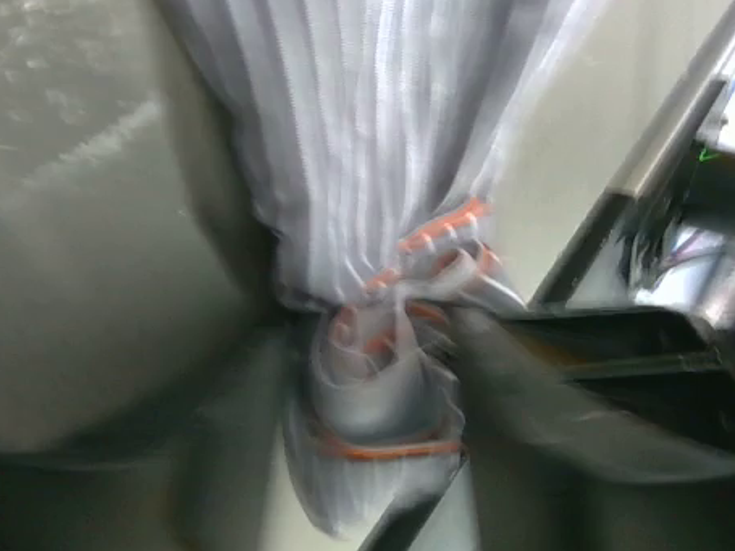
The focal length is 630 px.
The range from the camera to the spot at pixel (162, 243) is 0.12 meters.
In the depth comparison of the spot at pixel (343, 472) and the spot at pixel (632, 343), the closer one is the spot at pixel (343, 472).
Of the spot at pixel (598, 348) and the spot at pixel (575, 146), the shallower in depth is the spot at pixel (598, 348).
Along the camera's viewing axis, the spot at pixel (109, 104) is 0.10 meters out.
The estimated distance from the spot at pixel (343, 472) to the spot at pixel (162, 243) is 0.06 meters.
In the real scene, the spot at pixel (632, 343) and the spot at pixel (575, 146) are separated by 0.13 meters, point to point.
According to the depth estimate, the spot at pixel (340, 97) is 0.12 meters from the camera.
